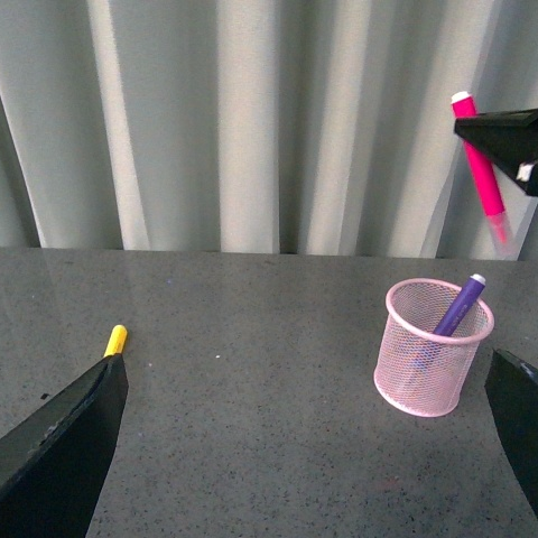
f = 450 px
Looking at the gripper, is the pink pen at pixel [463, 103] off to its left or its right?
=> right
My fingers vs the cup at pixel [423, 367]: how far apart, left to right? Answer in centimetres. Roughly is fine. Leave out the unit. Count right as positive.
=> 13
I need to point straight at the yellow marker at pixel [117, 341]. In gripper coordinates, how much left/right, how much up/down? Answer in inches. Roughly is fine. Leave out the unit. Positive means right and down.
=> [-6, 9]
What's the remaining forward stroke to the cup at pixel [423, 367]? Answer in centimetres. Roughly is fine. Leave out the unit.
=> 21
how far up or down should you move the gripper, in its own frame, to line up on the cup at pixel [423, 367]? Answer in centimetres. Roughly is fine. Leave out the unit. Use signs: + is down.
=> 18
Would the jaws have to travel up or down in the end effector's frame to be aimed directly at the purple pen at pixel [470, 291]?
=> down
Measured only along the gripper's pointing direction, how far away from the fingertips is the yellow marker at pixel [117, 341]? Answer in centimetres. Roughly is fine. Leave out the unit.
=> 29
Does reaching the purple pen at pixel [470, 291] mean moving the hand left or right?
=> right
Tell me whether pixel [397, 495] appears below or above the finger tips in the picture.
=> below
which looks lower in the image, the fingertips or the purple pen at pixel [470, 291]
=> the fingertips
